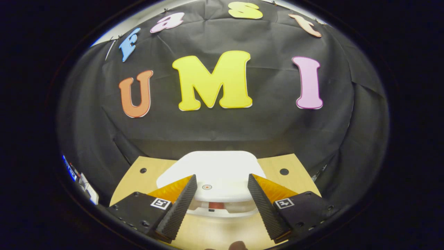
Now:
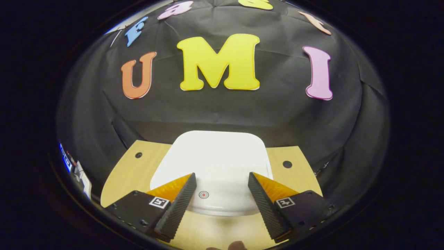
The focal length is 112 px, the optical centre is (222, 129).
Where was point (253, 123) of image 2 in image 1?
[249, 137]
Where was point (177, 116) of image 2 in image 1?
[177, 134]
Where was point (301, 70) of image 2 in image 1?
[290, 83]
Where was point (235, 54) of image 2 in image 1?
[228, 73]
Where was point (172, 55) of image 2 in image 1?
[169, 75]
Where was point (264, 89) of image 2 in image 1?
[257, 105]
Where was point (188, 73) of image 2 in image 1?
[185, 94]
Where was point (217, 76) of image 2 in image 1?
[213, 96]
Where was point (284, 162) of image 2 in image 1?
[281, 170]
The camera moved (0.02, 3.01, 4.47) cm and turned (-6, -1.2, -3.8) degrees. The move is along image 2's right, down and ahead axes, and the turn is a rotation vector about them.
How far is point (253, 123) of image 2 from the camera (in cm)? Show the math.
In image 1: (249, 137)
Lens distortion: small
Without the rotation = (249, 137) rotated by (6, 1.2, 3.8) degrees = (251, 127)
Parallax in y = 127 − 123 = 4 px, too small to triangulate
Depth by eye ≈ 48.6 cm
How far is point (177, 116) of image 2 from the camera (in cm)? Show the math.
In image 1: (177, 134)
Lens distortion: small
Without the rotation = (177, 134) rotated by (6, 1.2, 3.8) degrees = (180, 119)
Parallax in x = 180 − 177 = 3 px, too small to triangulate
Depth by eye ≈ 51.5 cm
